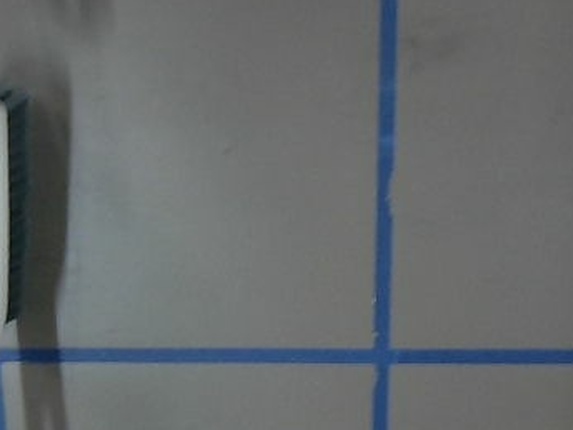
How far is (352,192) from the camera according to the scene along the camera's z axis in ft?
1.504

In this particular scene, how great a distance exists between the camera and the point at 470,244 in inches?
18.29

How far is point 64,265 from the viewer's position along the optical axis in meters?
0.471

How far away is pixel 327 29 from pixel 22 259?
229 mm

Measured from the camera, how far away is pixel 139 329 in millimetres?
479

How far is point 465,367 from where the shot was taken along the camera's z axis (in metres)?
0.482

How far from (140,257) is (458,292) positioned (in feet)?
0.639

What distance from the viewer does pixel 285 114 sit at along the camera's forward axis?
448 mm

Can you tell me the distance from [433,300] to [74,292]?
0.726 ft

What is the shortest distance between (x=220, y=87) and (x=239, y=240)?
0.093m

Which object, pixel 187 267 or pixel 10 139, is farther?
pixel 187 267

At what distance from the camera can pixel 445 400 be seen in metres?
0.487

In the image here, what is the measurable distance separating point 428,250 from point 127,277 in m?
0.184

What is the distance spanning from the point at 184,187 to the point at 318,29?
0.399ft

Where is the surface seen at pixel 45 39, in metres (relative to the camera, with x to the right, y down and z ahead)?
(-0.139, -0.102, 0.440)

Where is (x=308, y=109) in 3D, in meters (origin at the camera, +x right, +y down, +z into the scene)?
(0.013, -0.062, 0.447)

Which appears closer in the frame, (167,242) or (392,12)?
(392,12)

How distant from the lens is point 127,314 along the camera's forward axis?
0.477 metres

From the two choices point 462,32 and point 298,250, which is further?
point 298,250

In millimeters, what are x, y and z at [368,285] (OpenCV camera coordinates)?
(50, 43, 471)

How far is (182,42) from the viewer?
1.442ft
